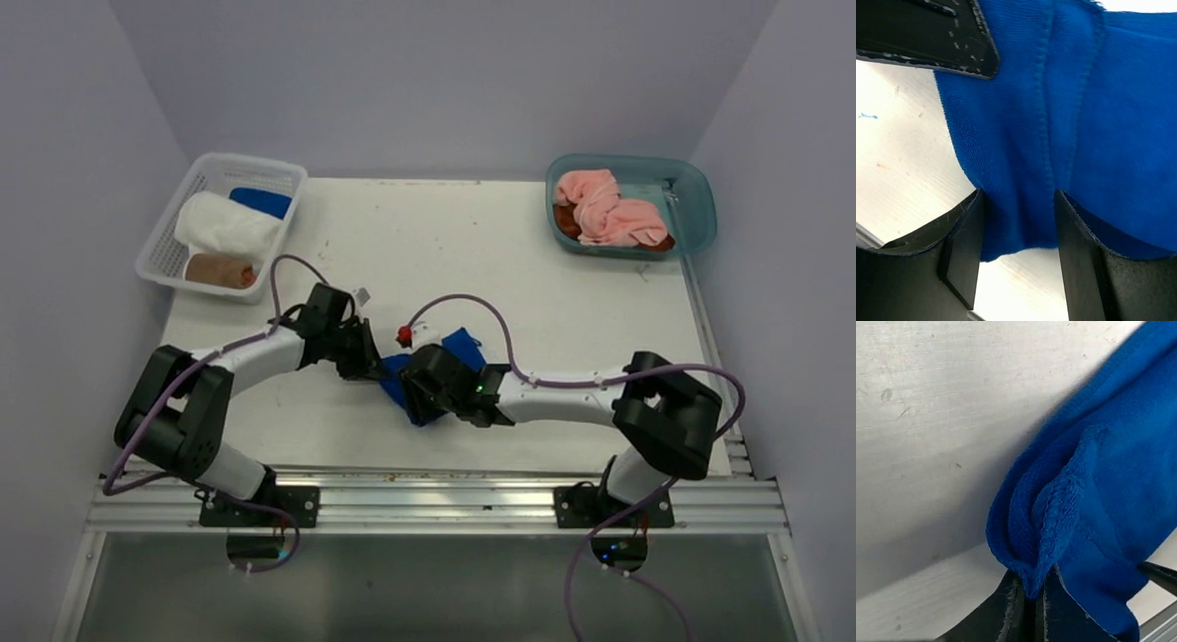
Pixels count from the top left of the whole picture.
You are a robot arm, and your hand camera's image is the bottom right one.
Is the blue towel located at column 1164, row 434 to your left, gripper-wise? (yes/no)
No
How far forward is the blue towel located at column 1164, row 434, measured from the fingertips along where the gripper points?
7.3 cm
